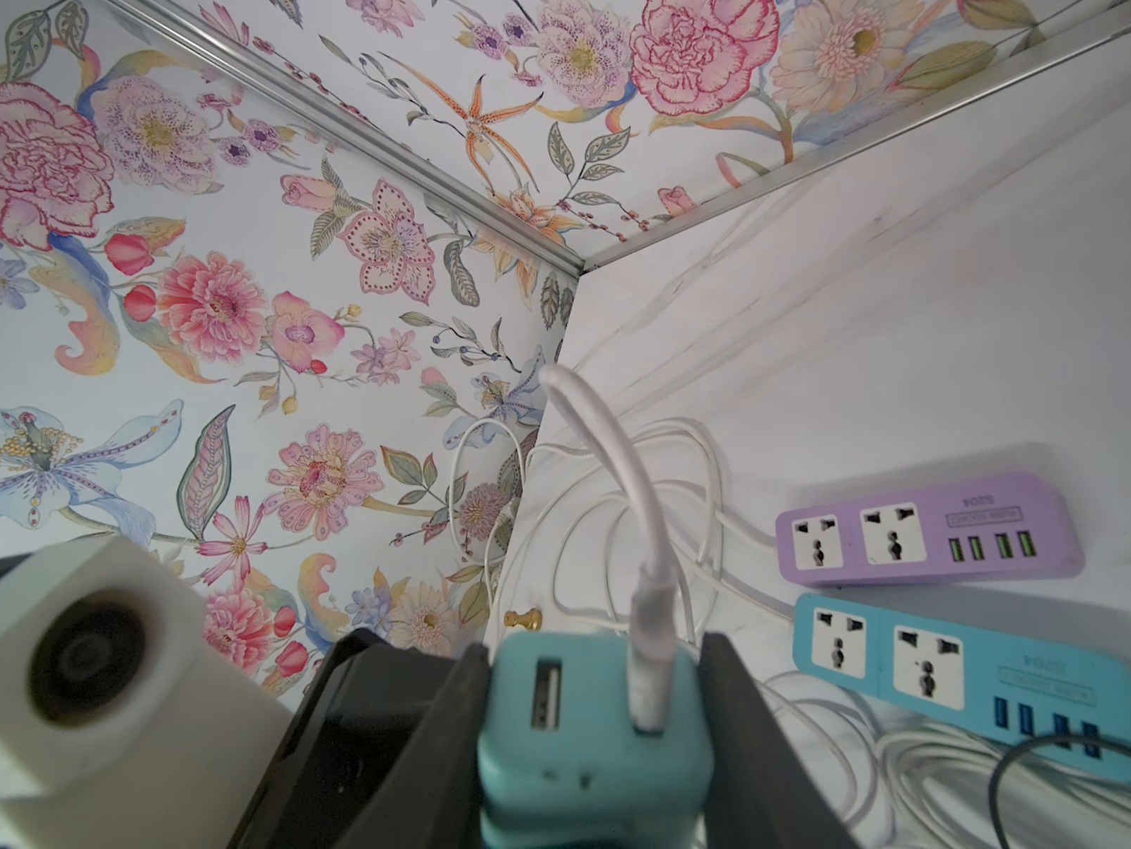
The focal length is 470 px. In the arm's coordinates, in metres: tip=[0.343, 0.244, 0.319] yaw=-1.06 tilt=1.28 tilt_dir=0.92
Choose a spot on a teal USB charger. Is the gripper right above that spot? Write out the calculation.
Teal USB charger: pixel (591, 743)
Where the gripper would land: (1032, 733)
Error right in the picture ~ 0.013 m, ignoring height (the point only appears left of the landing spot because of the viewpoint)
Error up in the picture ~ -0.011 m
Picture right, in the arm's axes = (cos(yaw), sin(yaw)) = (cos(-1.06), sin(-1.06)) = (0.489, -0.872)
Picture up, in the arm's axes = (-sin(yaw), cos(yaw)) = (0.872, 0.489)
Move = error right * picture right + error up * picture up = 0.013 * (0.489, -0.872) + (-0.011) * (0.872, 0.489) = (-0.003, -0.017) m
New position = tip + move = (0.343, 0.244) + (-0.003, -0.017) = (0.340, 0.227) m
Length of the move = sqrt((-0.003)**2 + (-0.017)**2) = 0.017 m
Lined up (within 0.02 m)? 0.017 < 0.02, so yes
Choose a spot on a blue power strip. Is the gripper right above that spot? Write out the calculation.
Blue power strip: pixel (963, 683)
Where the gripper would land: (1032, 733)
Error right in the picture ~ -0.021 m
Error up in the picture ~ 0.021 m
Picture right, in the arm's axes = (cos(yaw), sin(yaw)) = (cos(-1.06), sin(-1.06)) = (0.489, -0.872)
Picture up, in the arm's axes = (-sin(yaw), cos(yaw)) = (0.872, 0.489)
Move = error right * picture right + error up * picture up = -0.021 * (0.489, -0.872) + 0.021 * (0.872, 0.489) = (0.008, 0.029) m
New position = tip + move = (0.343, 0.244) + (0.008, 0.029) = (0.351, 0.273) m
Length of the move = sqrt(0.008**2 + 0.029**2) = 0.030 m
Lined up (within 0.02 m)? 0.030 >= 0.02, so no
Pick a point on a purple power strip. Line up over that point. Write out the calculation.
Purple power strip: pixel (927, 530)
Where the gripper would land: (1032, 733)
Error right in the picture ~ -0.008 m
Error up in the picture ~ 0.096 m
Picture right, in the arm's axes = (cos(yaw), sin(yaw)) = (cos(-1.06), sin(-1.06)) = (0.489, -0.872)
Picture up, in the arm's axes = (-sin(yaw), cos(yaw)) = (0.872, 0.489)
Move = error right * picture right + error up * picture up = -0.008 * (0.489, -0.872) + 0.096 * (0.872, 0.489) = (0.080, 0.054) m
New position = tip + move = (0.343, 0.244) + (0.080, 0.054) = (0.423, 0.298) m
Length of the move = sqrt(0.080**2 + 0.054**2) = 0.097 m
Lined up before moving (within 0.02 m)? 0.097 >= 0.02, so no
